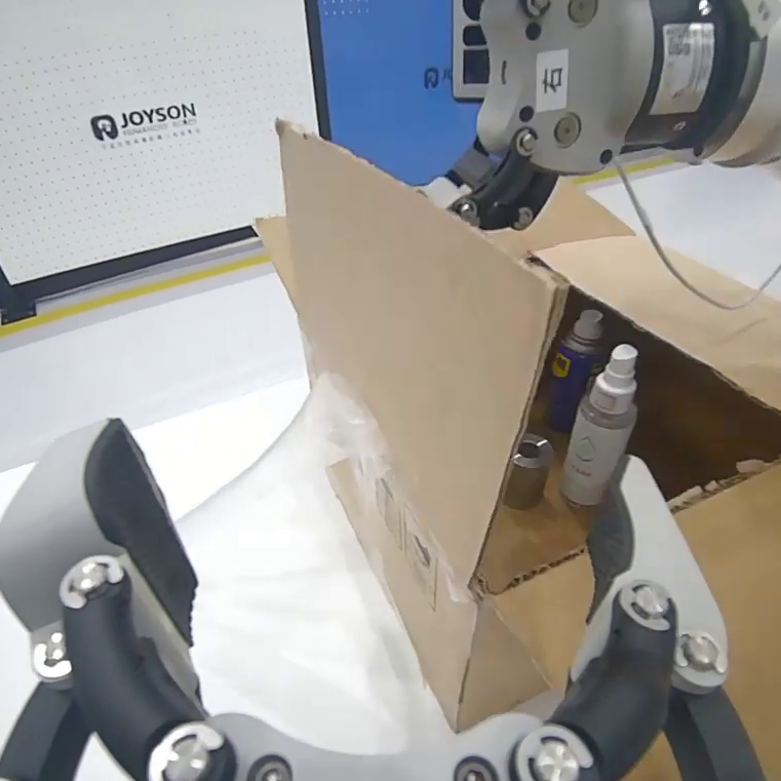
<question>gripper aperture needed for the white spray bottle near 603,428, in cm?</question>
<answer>roughly 3.8 cm</answer>
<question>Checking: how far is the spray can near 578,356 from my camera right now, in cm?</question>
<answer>roughly 40.3 cm</answer>
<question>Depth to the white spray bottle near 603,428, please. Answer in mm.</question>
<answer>roughly 340 mm</answer>
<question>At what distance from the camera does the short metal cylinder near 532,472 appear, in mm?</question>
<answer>roughly 372 mm</answer>
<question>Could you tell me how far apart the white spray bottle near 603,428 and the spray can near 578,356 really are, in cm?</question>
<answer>roughly 8.8 cm</answer>
